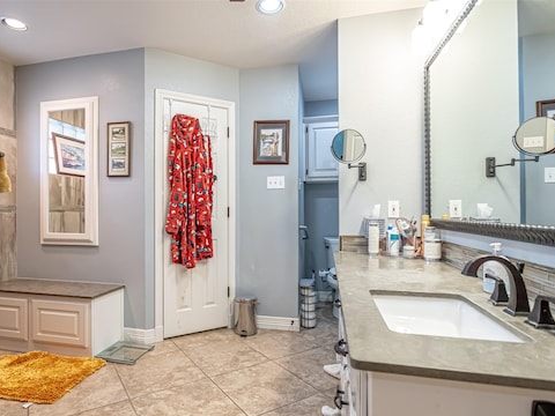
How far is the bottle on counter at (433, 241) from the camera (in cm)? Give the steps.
Edge pixels: (432, 226), (432, 261)
True span ≈ 19.3 cm
Span in pixels = 261 - 226 = 35 px
Focal length ≈ 320 px
Distance from the camera = focal length · true span / span in pixels = 320 · 19.3 / 35 = 176.5 cm
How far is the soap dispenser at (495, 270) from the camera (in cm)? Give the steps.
Edge pixels: (489, 244), (492, 292)
True span ≈ 17.1 cm
Span in pixels = √((492 - 489)² + (292 - 244)²) = 48 px
Distance from the camera = focal length · true span / span in pixels = 320 · 17.1 / 48 = 114.0 cm
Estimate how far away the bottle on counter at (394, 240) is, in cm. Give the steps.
Edge pixels: (393, 224), (393, 255)
True span ≈ 19.2 cm
Span in pixels = 255 - 224 = 31 px
Distance from the camera = focal length · true span / span in pixels = 320 · 19.2 / 31 = 198.2 cm
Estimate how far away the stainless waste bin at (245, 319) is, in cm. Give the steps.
Edge pixels: (244, 296), (245, 336)
True span ≈ 36.2 cm
Span in pixels = √((245 - 244)² + (336 - 296)²) = 40 px
Distance from the camera = focal length · true span / span in pixels = 320 · 36.2 / 40 = 289.6 cm
